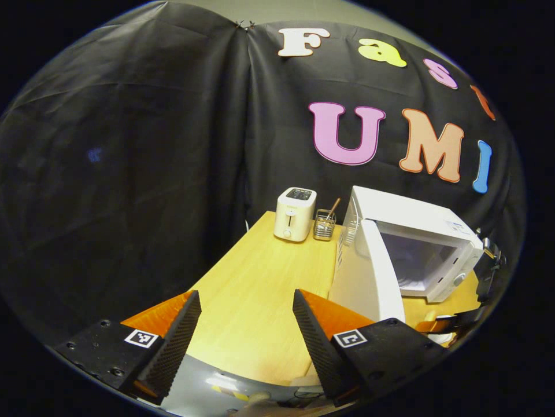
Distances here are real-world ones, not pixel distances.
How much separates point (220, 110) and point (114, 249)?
2.178ft

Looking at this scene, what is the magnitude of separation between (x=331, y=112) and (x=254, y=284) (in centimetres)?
77.4

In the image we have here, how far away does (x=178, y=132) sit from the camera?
450 millimetres

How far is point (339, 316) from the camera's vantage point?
9.5 cm

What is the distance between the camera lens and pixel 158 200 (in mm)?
431

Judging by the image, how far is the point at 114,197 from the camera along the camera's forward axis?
0.30m

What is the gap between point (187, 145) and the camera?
494mm

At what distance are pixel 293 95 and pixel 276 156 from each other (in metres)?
0.34

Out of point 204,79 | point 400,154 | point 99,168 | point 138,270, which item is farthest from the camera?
point 400,154

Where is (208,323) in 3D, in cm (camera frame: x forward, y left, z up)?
(29.9, 13.4, -27.6)

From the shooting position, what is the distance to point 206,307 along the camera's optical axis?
34.0cm

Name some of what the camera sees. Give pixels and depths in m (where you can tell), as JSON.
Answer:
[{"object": "oven", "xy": [421, 237]}, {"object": "small wire holder", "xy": [324, 223]}, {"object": "white toaster", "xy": [295, 213], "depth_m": 0.605}]

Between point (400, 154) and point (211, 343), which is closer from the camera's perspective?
point (211, 343)

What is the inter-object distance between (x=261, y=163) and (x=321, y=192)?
31.2 centimetres

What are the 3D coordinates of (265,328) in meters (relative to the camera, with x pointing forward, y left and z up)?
(0.311, 0.014, -0.285)

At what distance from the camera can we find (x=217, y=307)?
0.35 m

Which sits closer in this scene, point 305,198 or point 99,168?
point 99,168

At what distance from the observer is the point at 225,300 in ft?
1.22
